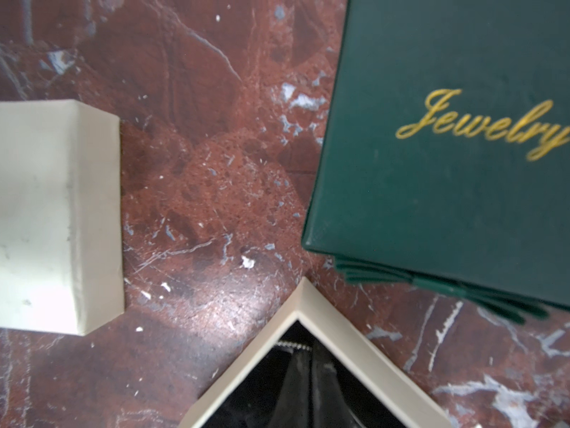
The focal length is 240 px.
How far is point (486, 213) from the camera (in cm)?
6.8
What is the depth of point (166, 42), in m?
0.11
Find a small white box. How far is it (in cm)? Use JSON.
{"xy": [48, 275], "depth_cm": 9.6}
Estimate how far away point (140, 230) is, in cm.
11.5
